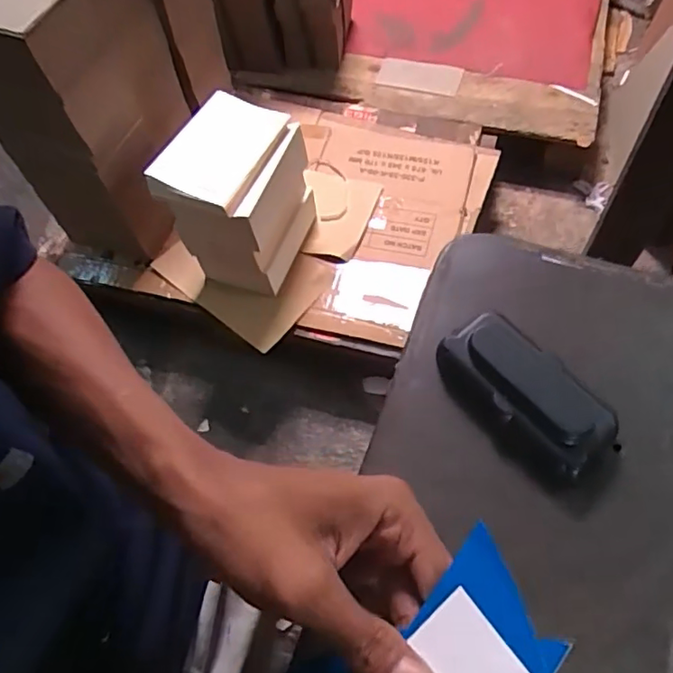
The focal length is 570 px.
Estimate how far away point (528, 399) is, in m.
0.319
